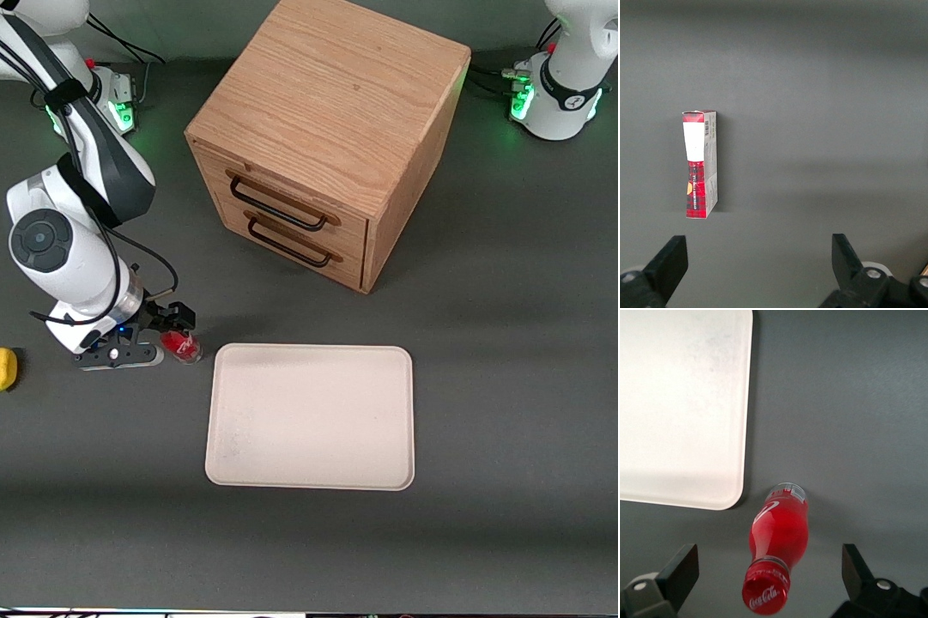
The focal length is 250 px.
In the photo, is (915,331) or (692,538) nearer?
(915,331)

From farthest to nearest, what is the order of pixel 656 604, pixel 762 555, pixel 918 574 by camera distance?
pixel 918 574
pixel 762 555
pixel 656 604

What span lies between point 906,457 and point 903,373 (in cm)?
10.0

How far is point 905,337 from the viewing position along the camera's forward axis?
0.921ft

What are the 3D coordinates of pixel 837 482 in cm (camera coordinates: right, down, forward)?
(7.9, 2.3, 30.8)

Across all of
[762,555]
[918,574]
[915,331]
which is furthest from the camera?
[918,574]

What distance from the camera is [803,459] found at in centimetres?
30.8

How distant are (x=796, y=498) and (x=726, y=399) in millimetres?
150

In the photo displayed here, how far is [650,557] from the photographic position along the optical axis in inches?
13.46

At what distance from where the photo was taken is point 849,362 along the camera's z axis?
0.950ft

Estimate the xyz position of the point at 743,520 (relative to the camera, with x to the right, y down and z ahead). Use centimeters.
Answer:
(-4.0, 7.4, 32.4)

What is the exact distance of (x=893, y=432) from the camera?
29.5cm

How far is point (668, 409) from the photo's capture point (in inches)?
12.38

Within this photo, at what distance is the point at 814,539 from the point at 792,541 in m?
0.151

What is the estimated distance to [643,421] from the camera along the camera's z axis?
31.9 centimetres

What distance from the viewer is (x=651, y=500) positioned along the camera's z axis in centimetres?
33.1

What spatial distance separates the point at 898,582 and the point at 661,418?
37.3 cm

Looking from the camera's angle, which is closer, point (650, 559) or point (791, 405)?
point (791, 405)

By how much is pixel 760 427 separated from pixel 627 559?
10.26 inches

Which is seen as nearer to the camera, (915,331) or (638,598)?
(638,598)

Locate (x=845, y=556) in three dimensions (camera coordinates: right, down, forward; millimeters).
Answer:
(37, 48, 126)

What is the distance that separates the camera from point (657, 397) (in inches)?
12.36

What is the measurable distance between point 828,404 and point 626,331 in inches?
10.37
